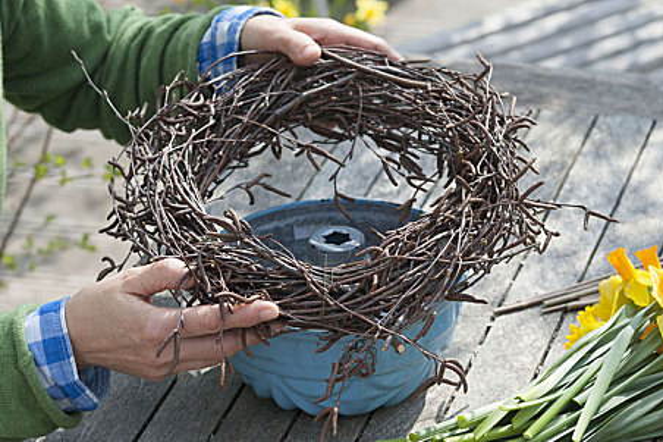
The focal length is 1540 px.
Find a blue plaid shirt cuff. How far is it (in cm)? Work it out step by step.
Location: (62, 361)
Opposite edges: (35, 310), (90, 410)
Size in pixels = √((90 - 35)² + (410 - 310)²) = 114 px
Real size ≈ 9.0 cm
Depth = focal length · real size / size in pixels = 1540 · 9.0 / 114 = 121.6 cm
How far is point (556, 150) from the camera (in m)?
1.718
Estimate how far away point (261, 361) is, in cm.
126.8
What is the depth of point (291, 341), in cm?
123.0
